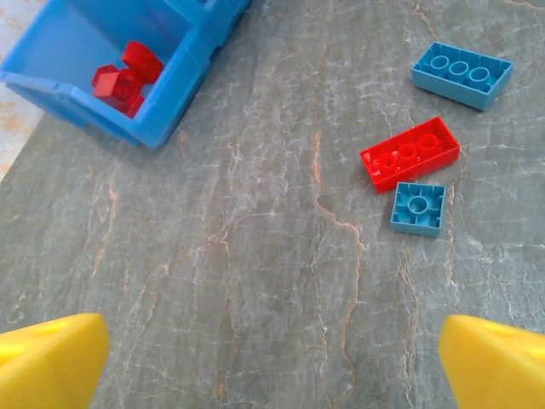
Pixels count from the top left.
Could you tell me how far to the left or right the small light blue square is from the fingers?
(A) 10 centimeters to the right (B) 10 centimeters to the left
A
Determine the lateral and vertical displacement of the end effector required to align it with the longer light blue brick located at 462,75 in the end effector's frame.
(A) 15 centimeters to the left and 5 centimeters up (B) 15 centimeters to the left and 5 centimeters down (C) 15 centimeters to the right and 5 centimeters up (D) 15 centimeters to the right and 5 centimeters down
C
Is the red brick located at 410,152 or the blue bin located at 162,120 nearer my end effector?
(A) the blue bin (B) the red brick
B
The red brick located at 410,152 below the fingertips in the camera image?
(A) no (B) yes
A
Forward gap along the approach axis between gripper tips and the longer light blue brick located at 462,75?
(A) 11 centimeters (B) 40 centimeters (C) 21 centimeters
C
